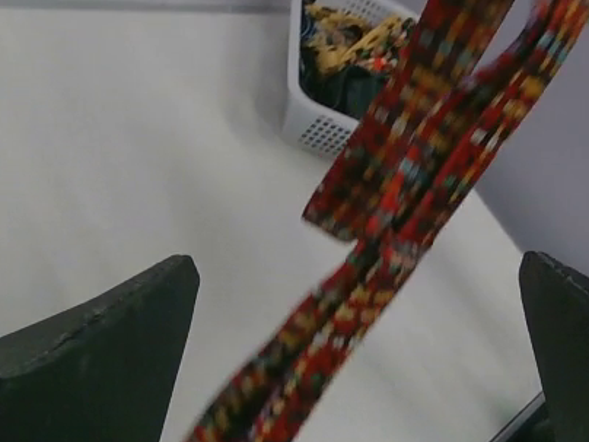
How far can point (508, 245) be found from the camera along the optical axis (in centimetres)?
86.4

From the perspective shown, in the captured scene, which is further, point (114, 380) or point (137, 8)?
point (137, 8)

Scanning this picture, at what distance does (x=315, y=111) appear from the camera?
0.677 meters

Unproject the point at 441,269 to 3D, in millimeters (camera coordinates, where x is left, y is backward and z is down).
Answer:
(-201, -766, 66)

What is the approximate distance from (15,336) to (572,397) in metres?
0.103

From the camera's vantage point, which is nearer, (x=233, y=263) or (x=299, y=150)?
(x=233, y=263)

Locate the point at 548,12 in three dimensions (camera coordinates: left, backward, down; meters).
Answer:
(-0.125, -0.264, -0.103)

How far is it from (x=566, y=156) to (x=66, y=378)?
889mm

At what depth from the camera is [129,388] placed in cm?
11.3

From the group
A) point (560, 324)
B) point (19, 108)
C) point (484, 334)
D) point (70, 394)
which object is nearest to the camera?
point (70, 394)

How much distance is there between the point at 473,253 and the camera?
2.680 feet

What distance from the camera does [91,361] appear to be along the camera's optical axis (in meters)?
0.098

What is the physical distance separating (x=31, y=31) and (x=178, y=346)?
65.7 centimetres

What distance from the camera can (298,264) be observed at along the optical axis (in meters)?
0.664

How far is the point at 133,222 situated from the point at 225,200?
11.1 cm

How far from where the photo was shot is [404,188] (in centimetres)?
30.4

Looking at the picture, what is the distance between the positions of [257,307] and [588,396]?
519 mm

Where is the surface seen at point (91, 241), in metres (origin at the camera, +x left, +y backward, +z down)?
(0.192, -0.570, 0.019)

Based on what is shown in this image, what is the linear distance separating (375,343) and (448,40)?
413 mm

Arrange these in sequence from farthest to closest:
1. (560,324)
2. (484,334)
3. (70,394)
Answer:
(484,334) > (560,324) > (70,394)

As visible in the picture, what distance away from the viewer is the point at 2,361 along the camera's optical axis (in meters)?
0.085

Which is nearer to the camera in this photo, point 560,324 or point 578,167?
point 560,324

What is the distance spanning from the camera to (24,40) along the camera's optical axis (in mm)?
673
